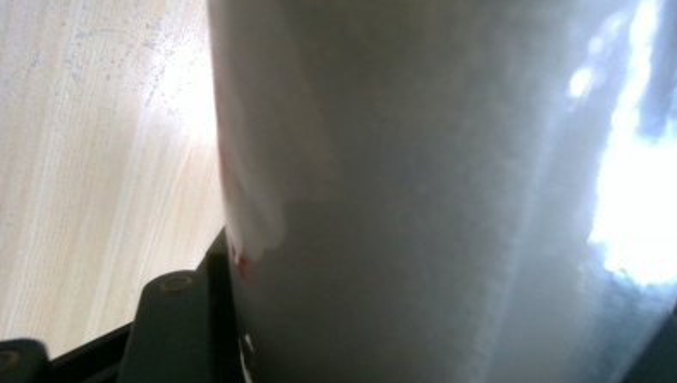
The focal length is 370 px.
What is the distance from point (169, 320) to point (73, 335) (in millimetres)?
204

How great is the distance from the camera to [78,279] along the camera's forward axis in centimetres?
20.7

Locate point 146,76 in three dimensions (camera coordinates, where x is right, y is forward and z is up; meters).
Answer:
(-0.111, 0.215, 0.067)

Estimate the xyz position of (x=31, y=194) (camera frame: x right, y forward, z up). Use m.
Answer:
(-0.137, 0.165, -0.002)

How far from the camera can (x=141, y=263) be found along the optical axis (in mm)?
262

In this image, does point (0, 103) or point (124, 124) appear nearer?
point (0, 103)

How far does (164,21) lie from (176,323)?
0.208 meters

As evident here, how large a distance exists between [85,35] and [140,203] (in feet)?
0.356

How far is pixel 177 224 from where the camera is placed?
11.60 inches

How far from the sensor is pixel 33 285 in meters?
0.179

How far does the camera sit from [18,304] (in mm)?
174

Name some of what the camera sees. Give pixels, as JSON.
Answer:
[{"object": "bag", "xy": [454, 191]}]

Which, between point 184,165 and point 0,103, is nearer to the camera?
point 0,103

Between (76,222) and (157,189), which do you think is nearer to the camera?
(76,222)

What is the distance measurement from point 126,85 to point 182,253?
16.0cm

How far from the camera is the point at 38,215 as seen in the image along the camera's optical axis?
0.561 ft

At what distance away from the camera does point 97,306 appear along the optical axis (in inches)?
8.96

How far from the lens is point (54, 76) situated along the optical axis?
0.524 feet
